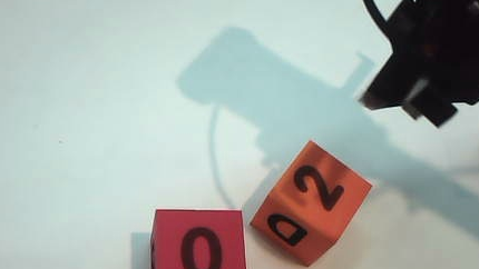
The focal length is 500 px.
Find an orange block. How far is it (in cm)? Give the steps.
Pixel: (306, 213)
Opposite edges: (281, 247), (342, 163)
Apparent span = √((342 - 281)² + (247 - 163)²) = 104 px
Physical span ≈ 6.8 cm
Depth = focal length × physical span / apparent span = 500 × 6.8 / 104 = 32.7 cm
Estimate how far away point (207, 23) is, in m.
0.416
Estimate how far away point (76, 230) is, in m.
0.323
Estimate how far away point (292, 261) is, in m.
0.343
